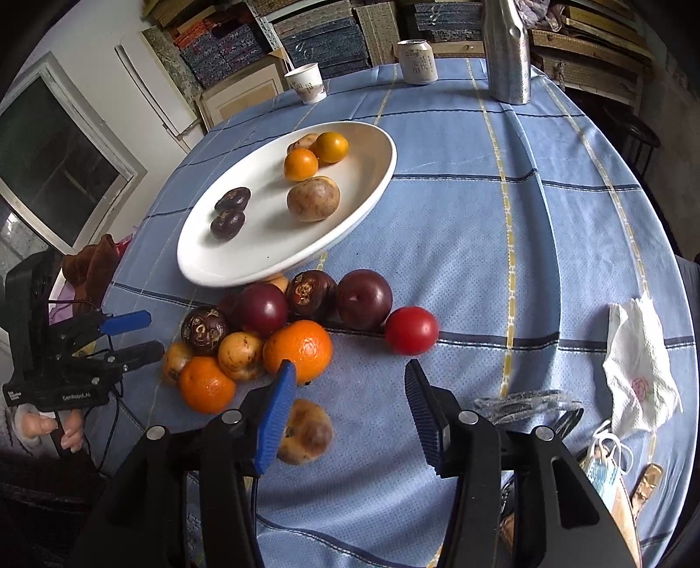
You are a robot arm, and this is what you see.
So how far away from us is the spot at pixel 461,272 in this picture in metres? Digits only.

0.188

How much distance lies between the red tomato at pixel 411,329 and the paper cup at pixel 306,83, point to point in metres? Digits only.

0.526

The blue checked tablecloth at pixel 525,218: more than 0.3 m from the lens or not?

no

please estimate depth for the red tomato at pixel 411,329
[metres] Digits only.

0.154

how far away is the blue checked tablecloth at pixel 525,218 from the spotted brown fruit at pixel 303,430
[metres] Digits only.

0.232

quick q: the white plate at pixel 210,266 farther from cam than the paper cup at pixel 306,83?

no

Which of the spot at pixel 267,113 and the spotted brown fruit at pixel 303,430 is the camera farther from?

spot at pixel 267,113

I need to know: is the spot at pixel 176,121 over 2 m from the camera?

no

